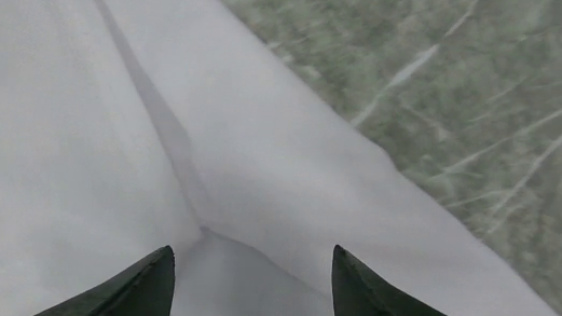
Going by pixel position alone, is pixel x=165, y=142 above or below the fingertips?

above

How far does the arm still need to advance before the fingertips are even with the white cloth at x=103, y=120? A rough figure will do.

0.06 m

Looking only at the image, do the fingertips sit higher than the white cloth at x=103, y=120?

no

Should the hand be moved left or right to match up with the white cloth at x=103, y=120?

left

